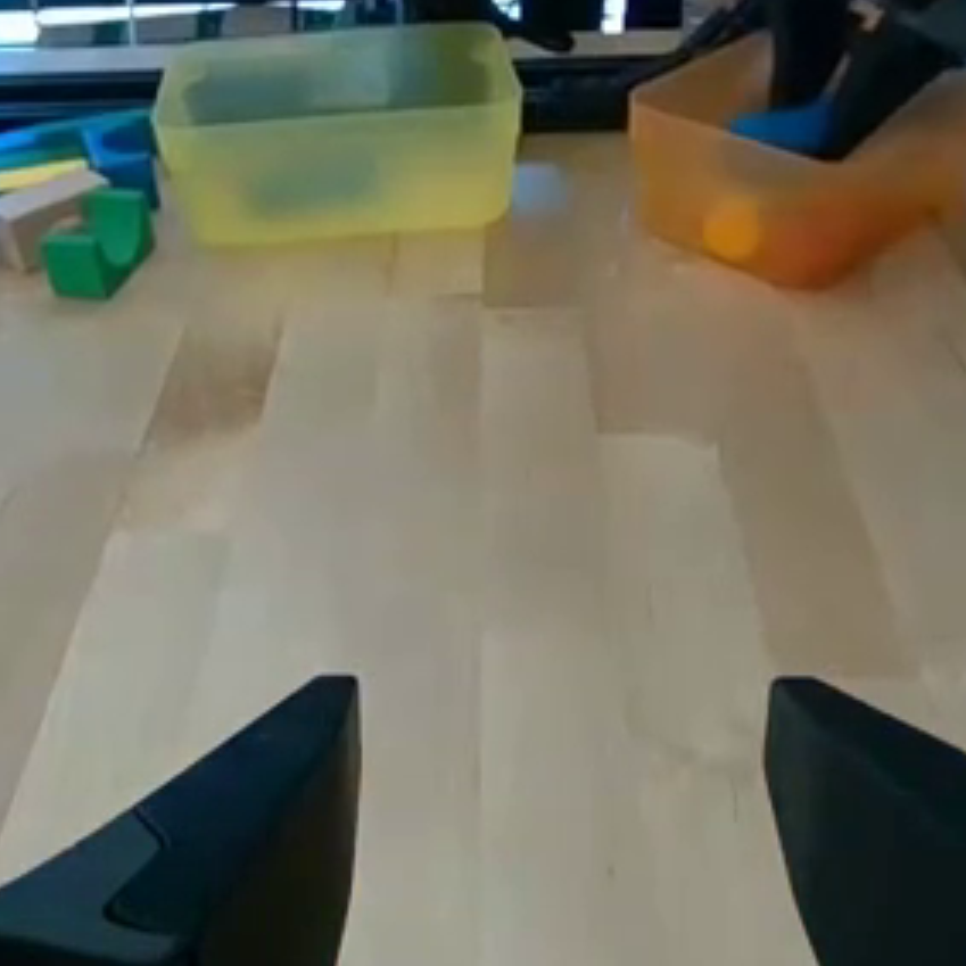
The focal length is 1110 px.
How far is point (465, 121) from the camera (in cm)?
54.1
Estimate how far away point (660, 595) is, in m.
0.382
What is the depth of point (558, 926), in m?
0.295
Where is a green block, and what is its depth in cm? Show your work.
Position in the image: (93, 250)
Endpoints: (54, 290), (146, 198)
Size in pixels = sqrt((146 - 54)^2 + (290 - 198)^2) = 130 px
Real size ≈ 6.8 cm
Depth = focal length * real size / size in pixels = 1110 * 6.8 / 130 = 58.1 cm
